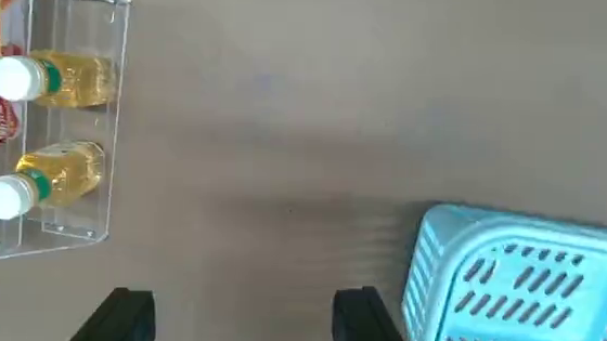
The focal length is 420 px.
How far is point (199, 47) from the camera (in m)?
0.513
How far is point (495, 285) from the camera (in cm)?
55.6
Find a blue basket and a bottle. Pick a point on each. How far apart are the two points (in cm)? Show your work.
Blue basket: pixel (512, 294), depth ≈ 55.7 cm
Bottle: pixel (54, 175), depth ≈ 44.5 cm
Difference in the image plane ≈ 57.7 cm
Depth difference = 55.7 − 44.5 = 11.2 cm
Total distance = √(difference in the image plane² + depth difference²) = √(57.7² + 11.2²) = 58.8 cm
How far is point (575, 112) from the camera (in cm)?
50.7
